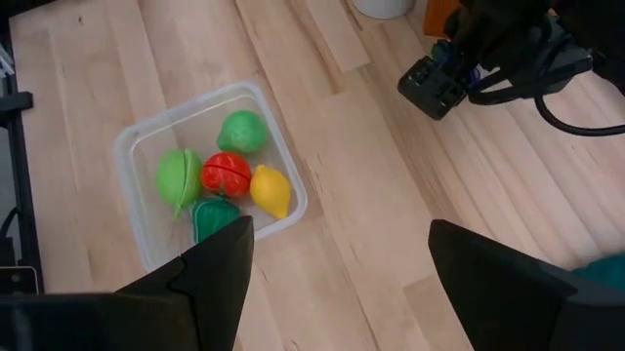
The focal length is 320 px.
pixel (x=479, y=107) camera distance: 391 mm
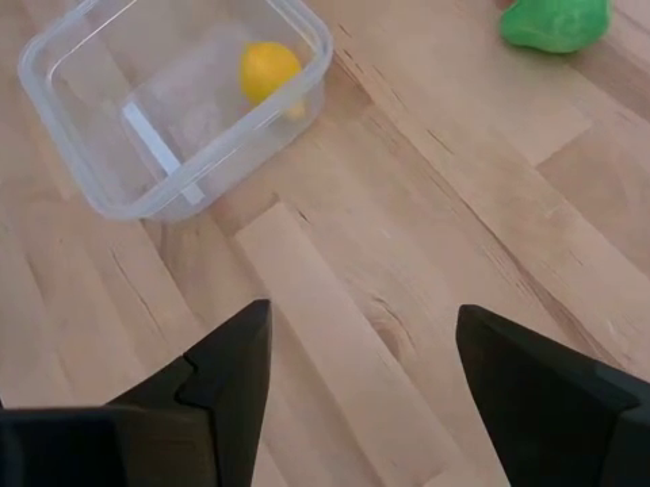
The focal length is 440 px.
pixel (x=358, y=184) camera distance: 295 mm
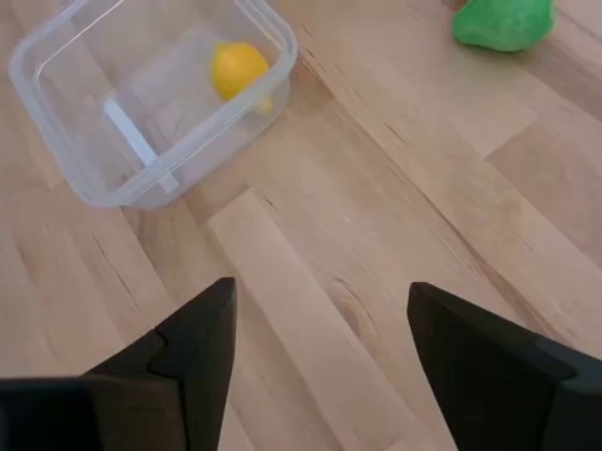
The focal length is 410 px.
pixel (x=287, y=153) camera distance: 306 mm
